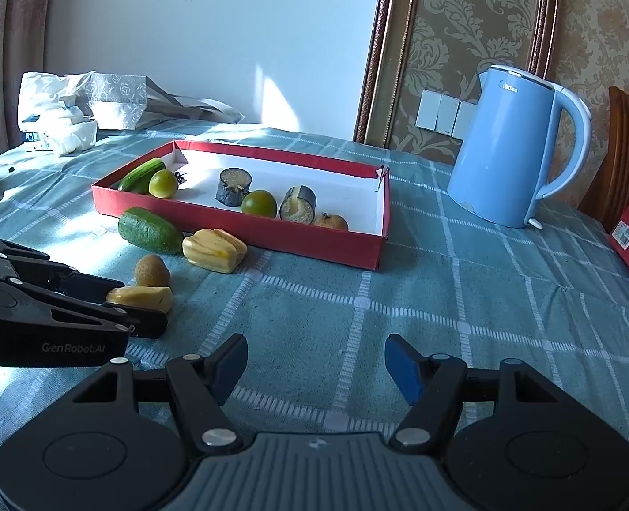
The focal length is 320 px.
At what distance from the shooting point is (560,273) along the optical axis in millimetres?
343

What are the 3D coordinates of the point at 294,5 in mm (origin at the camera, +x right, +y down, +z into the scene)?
(-50, -618, 645)

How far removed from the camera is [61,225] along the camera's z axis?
28.8 cm

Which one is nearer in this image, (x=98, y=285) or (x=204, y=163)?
(x=98, y=285)

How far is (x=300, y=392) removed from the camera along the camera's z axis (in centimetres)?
18.5

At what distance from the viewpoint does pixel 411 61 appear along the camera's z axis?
611 mm

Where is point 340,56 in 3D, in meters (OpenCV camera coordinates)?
(0.063, -0.480, 0.692)

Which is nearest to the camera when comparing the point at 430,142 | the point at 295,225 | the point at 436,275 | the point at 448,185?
the point at 295,225

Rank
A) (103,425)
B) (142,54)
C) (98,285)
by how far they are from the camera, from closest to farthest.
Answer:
1. (103,425)
2. (98,285)
3. (142,54)

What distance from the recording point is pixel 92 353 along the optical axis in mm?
115

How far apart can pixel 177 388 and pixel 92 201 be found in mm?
369

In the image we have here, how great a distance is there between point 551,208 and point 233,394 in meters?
0.680

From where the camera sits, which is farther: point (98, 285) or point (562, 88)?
point (562, 88)

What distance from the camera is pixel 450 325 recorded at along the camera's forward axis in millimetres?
247

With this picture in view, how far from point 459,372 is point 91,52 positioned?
1.307 m

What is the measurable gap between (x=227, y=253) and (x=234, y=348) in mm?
152

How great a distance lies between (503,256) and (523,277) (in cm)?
4.7

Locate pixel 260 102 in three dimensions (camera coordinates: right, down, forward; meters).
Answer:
(-0.146, -0.414, 0.817)

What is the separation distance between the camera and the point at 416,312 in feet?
0.833

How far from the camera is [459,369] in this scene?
8.1cm

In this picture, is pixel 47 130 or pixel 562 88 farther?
pixel 47 130

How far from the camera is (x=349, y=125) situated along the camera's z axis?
30.81 inches

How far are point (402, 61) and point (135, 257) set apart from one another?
0.647 meters
